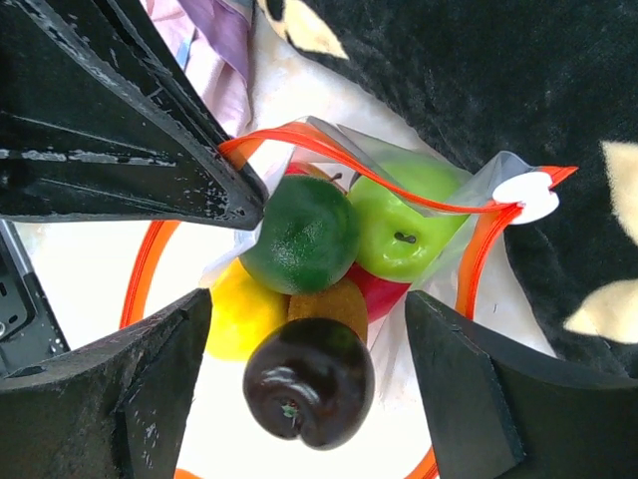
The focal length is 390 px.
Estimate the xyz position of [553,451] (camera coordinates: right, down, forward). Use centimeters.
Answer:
(3.8, 3.3, 6.2)

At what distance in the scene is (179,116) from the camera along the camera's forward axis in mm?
106

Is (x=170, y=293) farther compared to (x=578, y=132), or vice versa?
(x=170, y=293)

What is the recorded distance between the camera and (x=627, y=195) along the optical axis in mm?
187

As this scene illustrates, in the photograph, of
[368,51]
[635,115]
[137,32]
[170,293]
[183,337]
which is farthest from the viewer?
[170,293]

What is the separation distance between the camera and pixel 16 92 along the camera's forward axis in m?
0.093

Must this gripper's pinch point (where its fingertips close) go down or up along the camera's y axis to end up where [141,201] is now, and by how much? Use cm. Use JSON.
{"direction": "up", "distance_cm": 3.3}

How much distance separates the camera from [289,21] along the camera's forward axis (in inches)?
12.98

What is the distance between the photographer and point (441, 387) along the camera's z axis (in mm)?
110

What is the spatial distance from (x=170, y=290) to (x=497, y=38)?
13.12 inches

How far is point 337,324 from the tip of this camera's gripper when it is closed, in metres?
0.060

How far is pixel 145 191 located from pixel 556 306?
9.97 inches

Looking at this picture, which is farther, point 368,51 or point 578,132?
point 368,51

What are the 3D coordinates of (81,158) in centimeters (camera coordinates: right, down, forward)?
(-6.5, -2.3, 10.5)

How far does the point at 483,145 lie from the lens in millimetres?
248

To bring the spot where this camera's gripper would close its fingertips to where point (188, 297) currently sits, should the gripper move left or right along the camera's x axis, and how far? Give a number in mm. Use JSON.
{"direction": "left", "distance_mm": 41}

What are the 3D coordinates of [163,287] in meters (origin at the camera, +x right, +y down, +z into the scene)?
(-0.151, 0.044, 0.380)

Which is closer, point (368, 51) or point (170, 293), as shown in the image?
point (368, 51)

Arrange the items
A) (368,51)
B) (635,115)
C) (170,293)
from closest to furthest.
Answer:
(635,115) → (368,51) → (170,293)

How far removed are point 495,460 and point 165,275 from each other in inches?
14.02

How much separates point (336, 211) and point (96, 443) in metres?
0.149

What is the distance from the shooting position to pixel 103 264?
1.300 ft

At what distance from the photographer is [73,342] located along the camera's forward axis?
1.276 ft

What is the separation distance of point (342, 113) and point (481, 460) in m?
0.335

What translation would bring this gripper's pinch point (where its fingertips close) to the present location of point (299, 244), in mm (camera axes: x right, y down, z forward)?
(-6, -19, 44)

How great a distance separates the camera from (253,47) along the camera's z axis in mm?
400

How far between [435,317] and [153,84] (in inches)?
3.96
